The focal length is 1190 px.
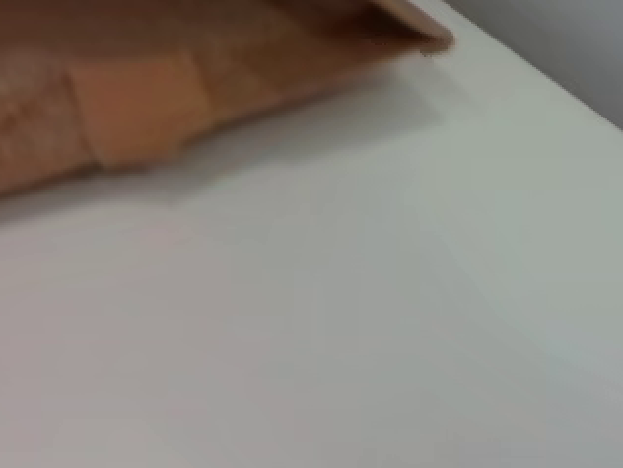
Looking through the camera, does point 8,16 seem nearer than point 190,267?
No

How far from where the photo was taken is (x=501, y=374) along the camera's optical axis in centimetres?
32.4

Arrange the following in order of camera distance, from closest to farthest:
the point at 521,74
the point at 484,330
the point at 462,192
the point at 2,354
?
the point at 2,354 → the point at 484,330 → the point at 462,192 → the point at 521,74

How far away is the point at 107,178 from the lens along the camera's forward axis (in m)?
0.35

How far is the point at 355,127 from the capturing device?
39.6 centimetres

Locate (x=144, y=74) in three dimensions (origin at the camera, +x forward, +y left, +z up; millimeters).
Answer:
(388, 53, 51)

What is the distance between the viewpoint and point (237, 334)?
31.6 cm

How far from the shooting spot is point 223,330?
316mm

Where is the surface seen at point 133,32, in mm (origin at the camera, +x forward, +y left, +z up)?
(407, 60, 68)

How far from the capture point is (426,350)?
0.33 meters

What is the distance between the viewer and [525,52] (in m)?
0.48

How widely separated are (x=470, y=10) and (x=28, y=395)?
0.28 metres

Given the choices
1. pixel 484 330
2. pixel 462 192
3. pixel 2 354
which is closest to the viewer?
pixel 2 354

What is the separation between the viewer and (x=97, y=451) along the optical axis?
0.28m

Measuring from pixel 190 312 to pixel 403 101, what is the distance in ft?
0.43

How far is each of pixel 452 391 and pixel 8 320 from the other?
11.3 centimetres

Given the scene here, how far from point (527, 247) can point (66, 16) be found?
171 millimetres

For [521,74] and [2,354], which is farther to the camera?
[521,74]

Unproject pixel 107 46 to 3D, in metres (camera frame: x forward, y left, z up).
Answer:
(0.397, 0.066, 0.061)

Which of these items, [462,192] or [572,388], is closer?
[572,388]

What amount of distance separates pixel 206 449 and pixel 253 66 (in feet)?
0.52

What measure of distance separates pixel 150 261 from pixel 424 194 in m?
0.09

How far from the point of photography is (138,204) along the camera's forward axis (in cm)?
34.6
